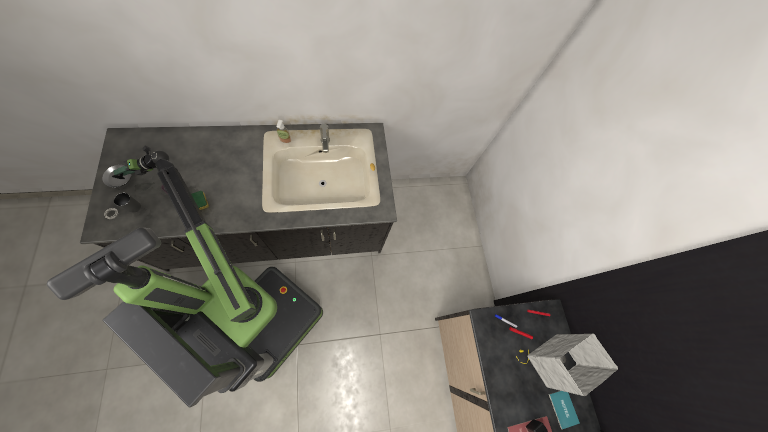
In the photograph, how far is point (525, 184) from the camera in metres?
2.004

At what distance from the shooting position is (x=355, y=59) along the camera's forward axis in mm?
1537

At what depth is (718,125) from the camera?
0.991 m

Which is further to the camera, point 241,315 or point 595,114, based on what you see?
point 595,114

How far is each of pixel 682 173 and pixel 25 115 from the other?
9.851 feet

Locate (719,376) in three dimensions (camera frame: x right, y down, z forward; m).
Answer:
(1.101, 0.527, 1.016)

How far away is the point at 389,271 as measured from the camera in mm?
2474

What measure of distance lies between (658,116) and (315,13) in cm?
141.1

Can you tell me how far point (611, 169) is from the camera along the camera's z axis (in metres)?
1.381

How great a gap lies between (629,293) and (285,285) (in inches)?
73.65

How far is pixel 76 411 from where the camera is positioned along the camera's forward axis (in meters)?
1.914

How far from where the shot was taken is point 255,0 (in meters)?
1.222

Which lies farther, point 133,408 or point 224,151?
point 133,408

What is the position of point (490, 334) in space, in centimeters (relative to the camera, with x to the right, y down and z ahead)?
(55.2, 61.4, 160.5)

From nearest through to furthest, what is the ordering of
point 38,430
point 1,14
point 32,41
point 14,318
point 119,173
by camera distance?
point 1,14 → point 32,41 → point 119,173 → point 38,430 → point 14,318

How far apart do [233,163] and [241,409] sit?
1584mm

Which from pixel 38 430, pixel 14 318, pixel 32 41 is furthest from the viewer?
pixel 14 318

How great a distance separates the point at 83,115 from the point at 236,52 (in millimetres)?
990

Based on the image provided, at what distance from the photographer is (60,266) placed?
220.0cm

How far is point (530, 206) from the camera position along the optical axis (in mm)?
1968

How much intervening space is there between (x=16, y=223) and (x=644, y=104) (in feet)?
12.770

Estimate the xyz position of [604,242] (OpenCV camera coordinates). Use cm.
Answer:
(102.6, 12.3, 144.2)

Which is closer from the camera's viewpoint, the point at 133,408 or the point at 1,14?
the point at 1,14
